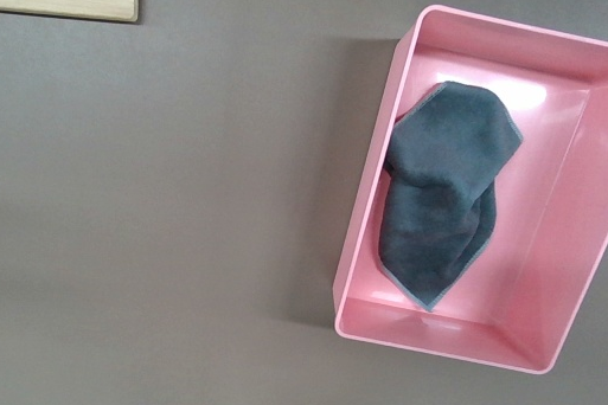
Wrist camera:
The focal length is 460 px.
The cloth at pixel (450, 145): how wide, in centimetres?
About 12.9 cm.

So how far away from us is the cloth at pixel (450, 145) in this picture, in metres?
About 0.497 m.

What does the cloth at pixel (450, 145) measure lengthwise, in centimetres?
About 24.5 cm.

